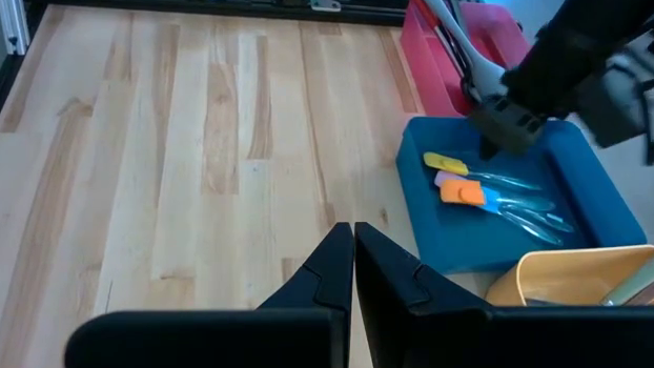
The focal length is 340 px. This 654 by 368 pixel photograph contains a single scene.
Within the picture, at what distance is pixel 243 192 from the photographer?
1.318ft

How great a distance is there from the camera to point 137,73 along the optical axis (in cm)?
46.5

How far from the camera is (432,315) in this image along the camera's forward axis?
0.181ft

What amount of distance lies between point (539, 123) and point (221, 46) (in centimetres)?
44.1

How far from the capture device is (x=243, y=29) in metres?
0.547

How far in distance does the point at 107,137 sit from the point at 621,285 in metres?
0.594

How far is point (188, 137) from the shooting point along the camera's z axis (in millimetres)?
427

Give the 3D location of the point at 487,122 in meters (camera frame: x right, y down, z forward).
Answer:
(0.138, -0.053, 0.292)

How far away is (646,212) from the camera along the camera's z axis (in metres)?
1.673

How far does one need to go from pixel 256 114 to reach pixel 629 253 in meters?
0.462

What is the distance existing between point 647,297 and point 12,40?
805mm

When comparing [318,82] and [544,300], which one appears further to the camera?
[318,82]

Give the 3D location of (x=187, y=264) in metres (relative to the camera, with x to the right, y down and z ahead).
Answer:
(-0.143, 0.083, 0.351)

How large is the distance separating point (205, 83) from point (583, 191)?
534 mm

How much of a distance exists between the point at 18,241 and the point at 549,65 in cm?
52.3

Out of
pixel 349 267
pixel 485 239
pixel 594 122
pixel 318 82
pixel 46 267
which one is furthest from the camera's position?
pixel 318 82

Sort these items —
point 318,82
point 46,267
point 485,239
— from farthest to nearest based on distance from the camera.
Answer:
point 318,82 > point 485,239 > point 46,267

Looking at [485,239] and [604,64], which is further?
[485,239]

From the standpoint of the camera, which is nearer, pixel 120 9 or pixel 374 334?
pixel 374 334

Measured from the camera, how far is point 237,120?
453 millimetres

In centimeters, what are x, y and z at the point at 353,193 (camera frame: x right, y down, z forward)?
(3.3, 1.2, 42.6)

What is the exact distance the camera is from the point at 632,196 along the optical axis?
5.628 ft

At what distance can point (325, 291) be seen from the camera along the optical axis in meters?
0.064
